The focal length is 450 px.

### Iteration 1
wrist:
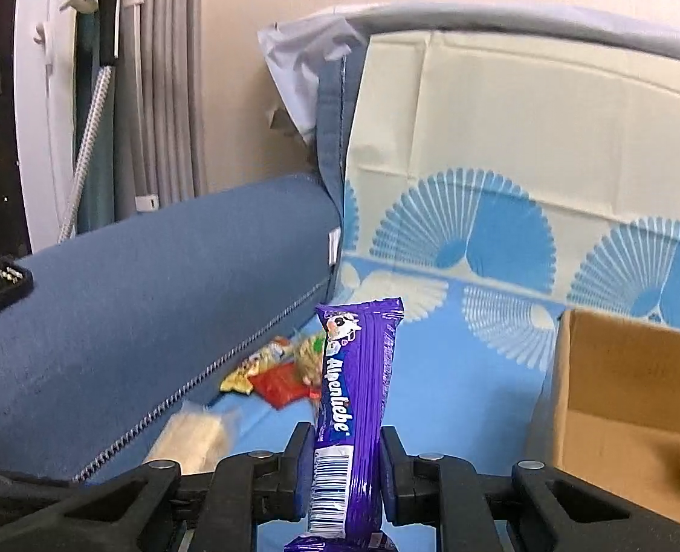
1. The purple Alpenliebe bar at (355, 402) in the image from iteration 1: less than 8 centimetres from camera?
no

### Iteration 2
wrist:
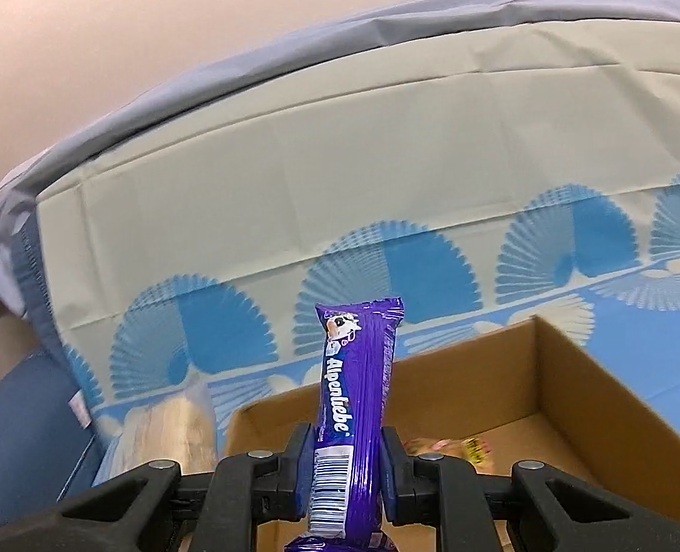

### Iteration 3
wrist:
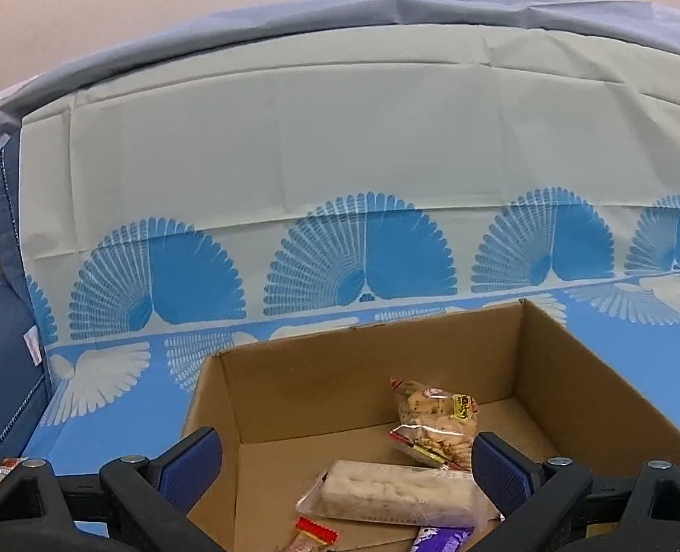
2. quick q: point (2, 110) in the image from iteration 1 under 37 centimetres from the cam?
no
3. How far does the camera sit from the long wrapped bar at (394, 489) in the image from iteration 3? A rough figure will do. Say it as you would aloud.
twenty-eight centimetres
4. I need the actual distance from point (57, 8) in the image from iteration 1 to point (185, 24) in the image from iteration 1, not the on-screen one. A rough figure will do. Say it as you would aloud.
thirty-two centimetres
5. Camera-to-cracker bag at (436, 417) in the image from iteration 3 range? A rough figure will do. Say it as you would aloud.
thirty-three centimetres
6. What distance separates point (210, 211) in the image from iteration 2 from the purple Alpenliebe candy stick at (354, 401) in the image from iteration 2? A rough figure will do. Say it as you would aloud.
fifty-four centimetres
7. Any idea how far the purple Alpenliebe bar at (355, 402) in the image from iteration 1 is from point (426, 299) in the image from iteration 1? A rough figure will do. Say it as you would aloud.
fifty-three centimetres
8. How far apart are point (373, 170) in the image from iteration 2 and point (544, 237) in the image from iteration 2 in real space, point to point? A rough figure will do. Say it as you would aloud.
twenty-eight centimetres
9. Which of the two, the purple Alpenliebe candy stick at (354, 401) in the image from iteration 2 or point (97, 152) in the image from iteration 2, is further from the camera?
point (97, 152) in the image from iteration 2
